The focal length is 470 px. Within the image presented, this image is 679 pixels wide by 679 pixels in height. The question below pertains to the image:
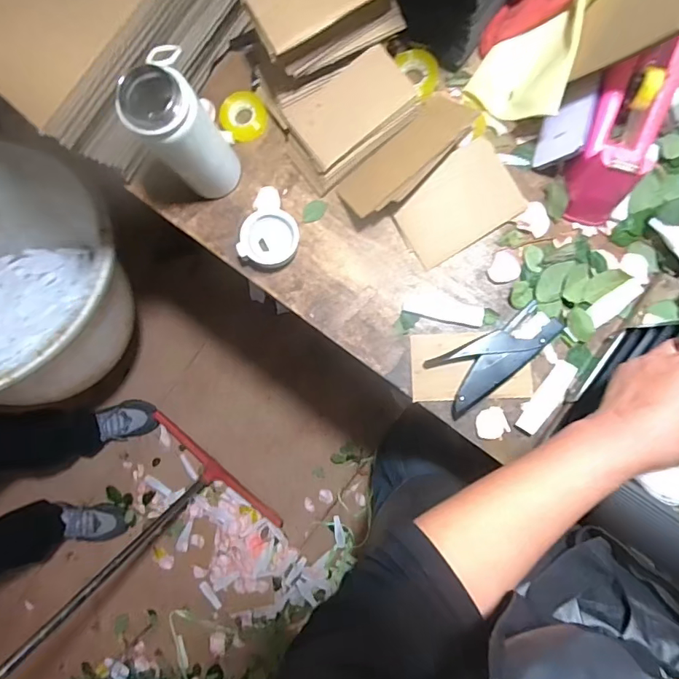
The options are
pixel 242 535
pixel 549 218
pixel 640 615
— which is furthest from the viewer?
pixel 242 535

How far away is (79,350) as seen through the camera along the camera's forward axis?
37.46 inches

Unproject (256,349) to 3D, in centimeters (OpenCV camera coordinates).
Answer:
(-24.4, 2.9, 139.2)

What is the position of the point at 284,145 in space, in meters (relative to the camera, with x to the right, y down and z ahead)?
(-0.070, -0.248, 0.601)

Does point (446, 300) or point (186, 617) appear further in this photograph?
point (186, 617)

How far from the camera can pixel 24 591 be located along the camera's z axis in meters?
1.384

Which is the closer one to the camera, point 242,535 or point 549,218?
point 549,218

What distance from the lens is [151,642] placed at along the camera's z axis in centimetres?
138.7

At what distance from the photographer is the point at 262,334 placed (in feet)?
4.532

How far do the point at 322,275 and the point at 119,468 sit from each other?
3.733 ft

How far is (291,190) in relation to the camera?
601 mm

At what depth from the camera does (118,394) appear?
1.413m

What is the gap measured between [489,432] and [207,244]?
41.4cm

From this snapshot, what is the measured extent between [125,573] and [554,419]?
4.381 feet

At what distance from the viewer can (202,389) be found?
1.405 meters

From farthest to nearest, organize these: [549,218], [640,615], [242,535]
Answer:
[242,535]
[549,218]
[640,615]

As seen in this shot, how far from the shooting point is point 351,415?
1346 millimetres

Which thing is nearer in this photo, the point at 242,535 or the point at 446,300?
the point at 446,300

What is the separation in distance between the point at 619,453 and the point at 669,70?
39.7cm

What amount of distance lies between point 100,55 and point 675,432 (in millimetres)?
604

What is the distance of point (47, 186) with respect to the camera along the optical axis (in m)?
1.230

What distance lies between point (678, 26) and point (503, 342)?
0.313 meters

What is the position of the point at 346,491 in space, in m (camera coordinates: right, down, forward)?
(0.020, 0.430, 1.333)
